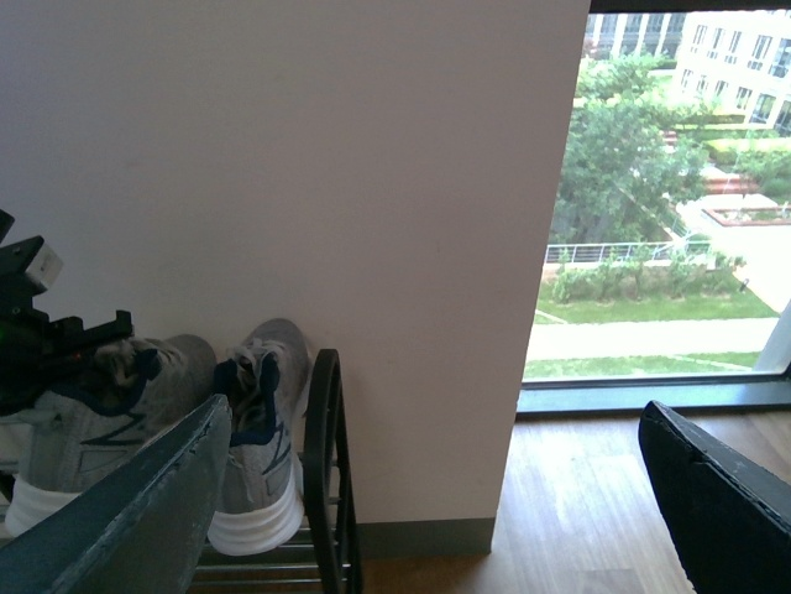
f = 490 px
Is the separation between the sneaker at (262, 380) and the tool tip below 10 inches?
Answer:
No
